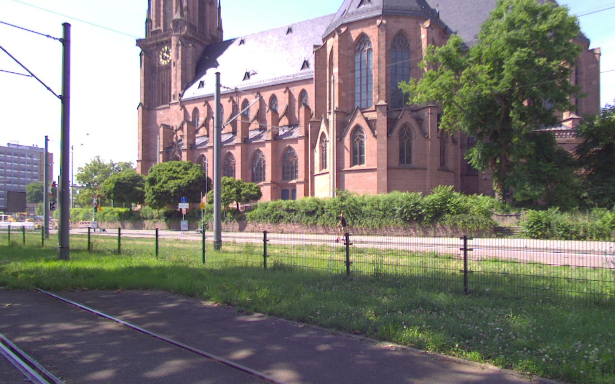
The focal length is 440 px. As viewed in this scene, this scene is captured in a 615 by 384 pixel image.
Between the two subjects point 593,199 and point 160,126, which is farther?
point 160,126

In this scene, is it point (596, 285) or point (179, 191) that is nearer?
point (596, 285)

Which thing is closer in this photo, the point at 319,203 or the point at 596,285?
the point at 596,285

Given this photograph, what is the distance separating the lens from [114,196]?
55945 mm

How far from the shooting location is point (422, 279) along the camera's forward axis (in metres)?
9.63

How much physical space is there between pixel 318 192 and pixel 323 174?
84.8 inches

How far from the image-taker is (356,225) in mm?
35105

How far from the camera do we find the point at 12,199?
2522 inches

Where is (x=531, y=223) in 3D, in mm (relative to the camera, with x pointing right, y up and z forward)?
(14265, -1990, 28479)

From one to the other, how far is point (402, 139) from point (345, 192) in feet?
23.9

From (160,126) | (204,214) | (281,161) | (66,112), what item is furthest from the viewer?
(160,126)

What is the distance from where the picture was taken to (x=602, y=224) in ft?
86.3

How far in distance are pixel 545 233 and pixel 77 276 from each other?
2700cm

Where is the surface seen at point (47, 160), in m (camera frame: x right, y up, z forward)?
(-18.67, 2.18, 31.13)

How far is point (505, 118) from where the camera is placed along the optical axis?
3357 centimetres

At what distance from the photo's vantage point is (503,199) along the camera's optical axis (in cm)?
3531

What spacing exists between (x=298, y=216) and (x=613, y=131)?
24781 mm

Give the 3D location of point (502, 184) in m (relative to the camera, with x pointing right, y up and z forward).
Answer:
(15.36, 0.55, 35.29)

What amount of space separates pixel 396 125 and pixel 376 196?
10.1 meters

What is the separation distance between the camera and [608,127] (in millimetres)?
32519

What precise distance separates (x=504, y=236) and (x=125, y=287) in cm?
2693

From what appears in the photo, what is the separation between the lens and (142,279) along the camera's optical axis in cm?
1001

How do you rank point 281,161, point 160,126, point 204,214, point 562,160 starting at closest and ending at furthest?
point 562,160 < point 204,214 < point 281,161 < point 160,126
